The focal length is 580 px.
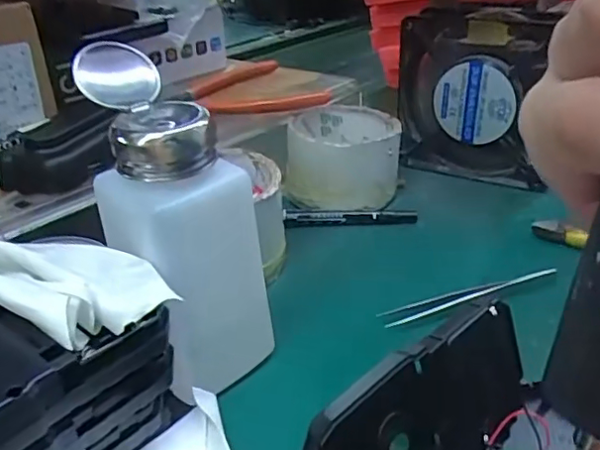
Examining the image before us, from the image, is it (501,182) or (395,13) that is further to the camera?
(395,13)

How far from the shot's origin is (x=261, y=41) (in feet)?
2.84

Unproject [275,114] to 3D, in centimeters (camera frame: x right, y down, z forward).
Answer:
(-1.8, -8.0, 41.9)

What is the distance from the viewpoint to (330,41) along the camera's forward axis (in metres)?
0.91

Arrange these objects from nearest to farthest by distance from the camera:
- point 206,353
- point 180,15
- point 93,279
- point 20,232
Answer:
1. point 93,279
2. point 206,353
3. point 20,232
4. point 180,15

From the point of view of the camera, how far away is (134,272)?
0.22 meters

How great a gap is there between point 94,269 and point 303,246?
0.576ft

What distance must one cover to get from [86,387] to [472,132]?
0.34m

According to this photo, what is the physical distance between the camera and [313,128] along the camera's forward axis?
1.453 ft

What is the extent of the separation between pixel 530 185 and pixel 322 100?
0.543 ft

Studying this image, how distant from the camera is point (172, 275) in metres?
0.22

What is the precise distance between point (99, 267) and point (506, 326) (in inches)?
6.14

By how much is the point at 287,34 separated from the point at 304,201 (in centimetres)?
55.9

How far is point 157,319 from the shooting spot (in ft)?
0.68

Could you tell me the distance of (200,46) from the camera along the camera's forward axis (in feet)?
1.68

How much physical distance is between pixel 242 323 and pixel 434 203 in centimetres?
20.7

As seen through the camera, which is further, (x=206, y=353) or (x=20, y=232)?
(x=20, y=232)

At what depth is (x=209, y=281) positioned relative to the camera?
0.24 meters

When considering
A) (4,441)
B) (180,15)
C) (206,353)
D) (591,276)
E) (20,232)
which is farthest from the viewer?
(180,15)

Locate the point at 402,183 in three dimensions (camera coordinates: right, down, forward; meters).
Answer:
(0.078, -0.031, 0.440)

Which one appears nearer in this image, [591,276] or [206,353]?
[591,276]

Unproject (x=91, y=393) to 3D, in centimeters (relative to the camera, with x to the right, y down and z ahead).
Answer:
(-6.9, 5.6, 18.9)

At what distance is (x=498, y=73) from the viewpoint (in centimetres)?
39.8
